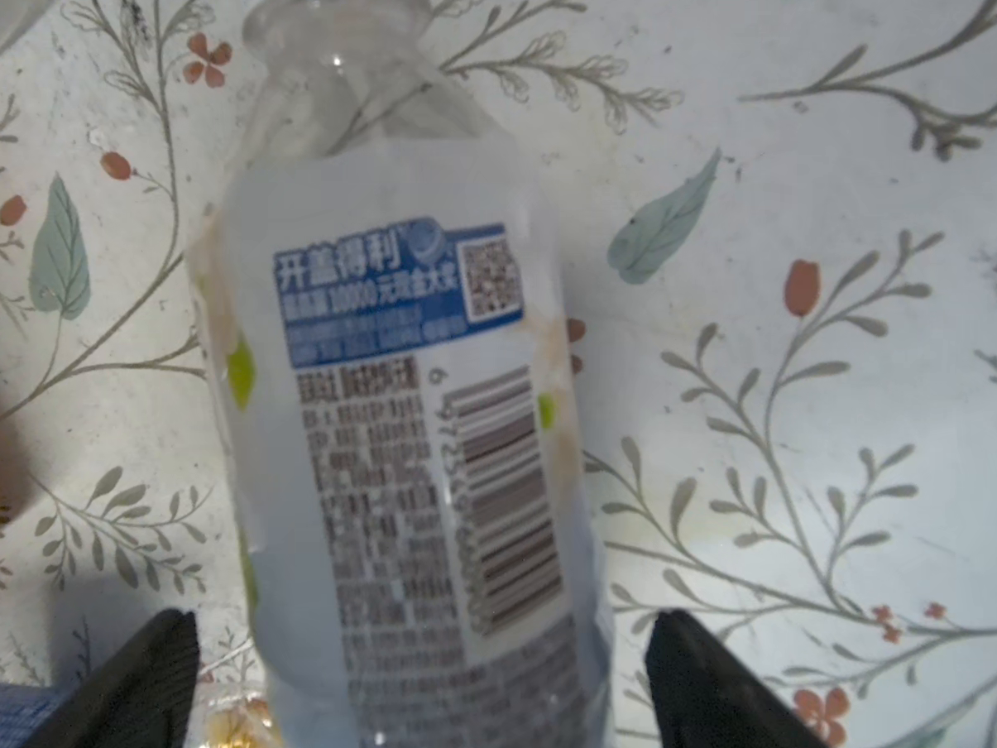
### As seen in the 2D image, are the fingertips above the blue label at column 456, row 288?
No.

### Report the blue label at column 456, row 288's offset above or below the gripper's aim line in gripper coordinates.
You'd move 58 mm up.

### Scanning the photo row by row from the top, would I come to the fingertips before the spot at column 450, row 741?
Yes.

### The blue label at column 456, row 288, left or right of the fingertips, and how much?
Just about 5 mm to the right.

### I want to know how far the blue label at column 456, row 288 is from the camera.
Around 74 mm.

